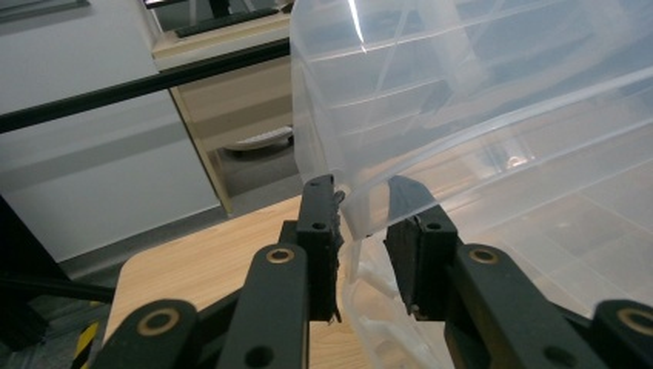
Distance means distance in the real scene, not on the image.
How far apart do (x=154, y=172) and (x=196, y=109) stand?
0.995 feet

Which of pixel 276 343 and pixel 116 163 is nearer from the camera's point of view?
pixel 276 343

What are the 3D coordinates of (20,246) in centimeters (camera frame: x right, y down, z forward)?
(-98.1, 20.2, 106.3)

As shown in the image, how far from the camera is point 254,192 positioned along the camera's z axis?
5.442 ft

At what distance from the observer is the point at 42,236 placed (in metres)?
1.287

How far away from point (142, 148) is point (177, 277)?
1.037m

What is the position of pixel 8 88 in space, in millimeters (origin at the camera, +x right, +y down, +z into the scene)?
(-1016, -305, 1060)

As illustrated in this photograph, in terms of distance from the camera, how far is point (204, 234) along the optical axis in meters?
0.471

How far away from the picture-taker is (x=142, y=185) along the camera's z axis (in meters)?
1.334

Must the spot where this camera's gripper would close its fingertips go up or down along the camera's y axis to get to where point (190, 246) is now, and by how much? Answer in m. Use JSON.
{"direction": "down", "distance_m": 0.079}

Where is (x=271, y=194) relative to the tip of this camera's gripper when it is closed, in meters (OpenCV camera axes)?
(-0.277, 0.044, 1.502)

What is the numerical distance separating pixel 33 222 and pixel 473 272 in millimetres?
1650

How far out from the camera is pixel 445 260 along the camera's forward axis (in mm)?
80

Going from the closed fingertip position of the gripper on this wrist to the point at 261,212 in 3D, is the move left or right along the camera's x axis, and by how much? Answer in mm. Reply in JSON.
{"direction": "left", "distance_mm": 107}

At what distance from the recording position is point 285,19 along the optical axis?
1.303 m

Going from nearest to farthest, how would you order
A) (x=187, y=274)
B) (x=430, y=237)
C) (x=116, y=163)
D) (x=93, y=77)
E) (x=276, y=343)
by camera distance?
(x=276, y=343)
(x=430, y=237)
(x=187, y=274)
(x=93, y=77)
(x=116, y=163)

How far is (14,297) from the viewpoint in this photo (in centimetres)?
109.0

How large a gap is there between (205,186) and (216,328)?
1.456m

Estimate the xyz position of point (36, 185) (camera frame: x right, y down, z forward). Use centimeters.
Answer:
(-105.4, 0.5, 120.0)

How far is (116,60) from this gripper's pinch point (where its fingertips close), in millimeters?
1311

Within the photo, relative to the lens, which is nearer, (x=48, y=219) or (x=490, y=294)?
(x=490, y=294)

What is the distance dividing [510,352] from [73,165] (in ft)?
4.953

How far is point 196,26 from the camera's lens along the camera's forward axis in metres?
1.394

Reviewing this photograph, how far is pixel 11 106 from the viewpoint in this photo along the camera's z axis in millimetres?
1081

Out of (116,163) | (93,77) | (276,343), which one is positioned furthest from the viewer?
(116,163)

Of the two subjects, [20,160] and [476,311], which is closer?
[476,311]

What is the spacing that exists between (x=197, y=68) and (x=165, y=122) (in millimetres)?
414
